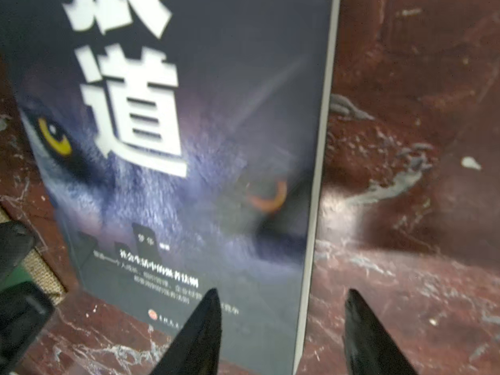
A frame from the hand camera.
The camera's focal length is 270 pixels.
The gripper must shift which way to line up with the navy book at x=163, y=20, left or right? left
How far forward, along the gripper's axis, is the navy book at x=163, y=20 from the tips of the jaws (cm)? 3.0
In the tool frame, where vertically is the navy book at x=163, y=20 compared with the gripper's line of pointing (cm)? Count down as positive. -8.4
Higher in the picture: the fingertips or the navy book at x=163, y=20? the navy book at x=163, y=20
